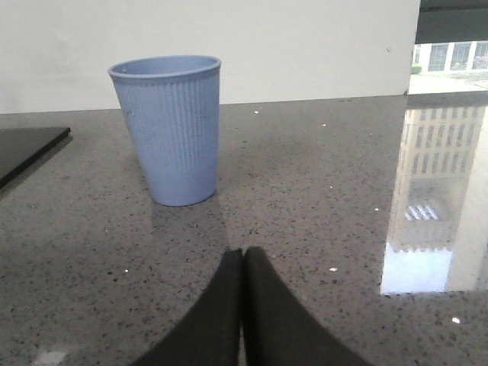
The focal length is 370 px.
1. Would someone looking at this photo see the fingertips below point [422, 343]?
No.
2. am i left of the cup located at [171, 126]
No.
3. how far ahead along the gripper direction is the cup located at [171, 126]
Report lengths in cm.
Approximately 16 cm.
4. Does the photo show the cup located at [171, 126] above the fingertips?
Yes.
